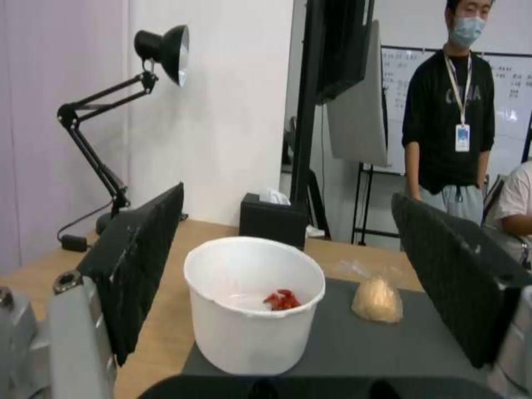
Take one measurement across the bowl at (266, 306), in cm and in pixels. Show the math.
Real span: about 18.6 cm
Endpoints: (191, 306), (316, 306)
Apparent span = 316 - 191 = 125 px
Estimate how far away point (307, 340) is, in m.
0.46
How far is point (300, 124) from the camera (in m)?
1.04
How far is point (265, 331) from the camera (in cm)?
36.0
